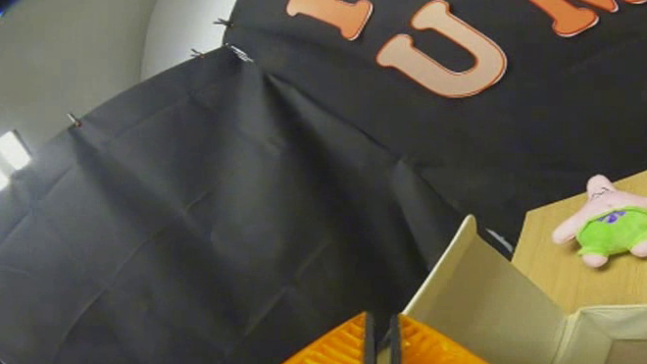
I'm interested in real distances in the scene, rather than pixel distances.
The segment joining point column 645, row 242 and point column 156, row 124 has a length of 1138 mm.
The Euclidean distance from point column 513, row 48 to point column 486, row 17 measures 103 mm.
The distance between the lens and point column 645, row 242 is 272 mm.
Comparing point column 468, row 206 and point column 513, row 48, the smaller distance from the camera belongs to point column 513, row 48.
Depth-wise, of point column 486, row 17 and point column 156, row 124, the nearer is point column 486, row 17.
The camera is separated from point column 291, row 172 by 923 mm.
